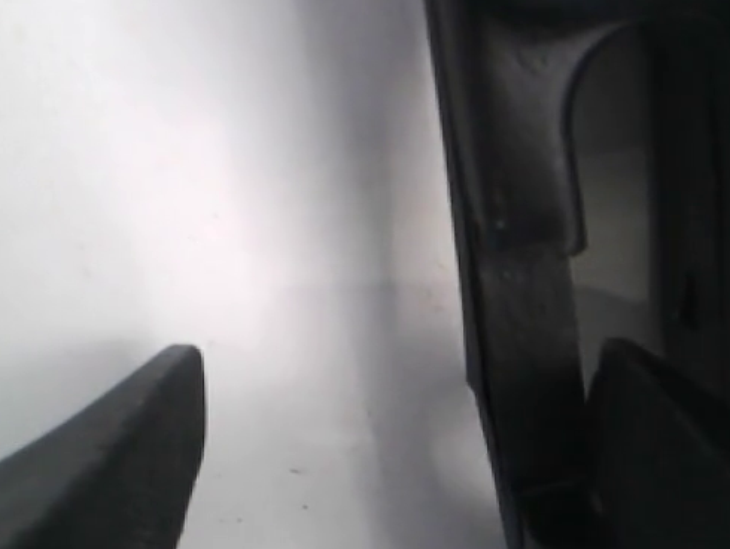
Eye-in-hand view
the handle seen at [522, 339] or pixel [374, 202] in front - The handle seen at [522, 339]
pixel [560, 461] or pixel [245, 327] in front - Pixel [560, 461]
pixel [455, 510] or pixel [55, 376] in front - Pixel [55, 376]
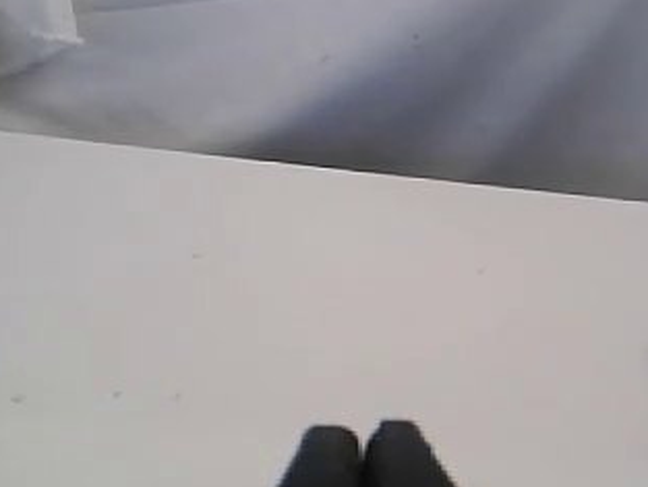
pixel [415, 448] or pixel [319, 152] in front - Pixel [415, 448]
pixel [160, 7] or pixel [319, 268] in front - Pixel [319, 268]
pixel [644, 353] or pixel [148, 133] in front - Pixel [644, 353]
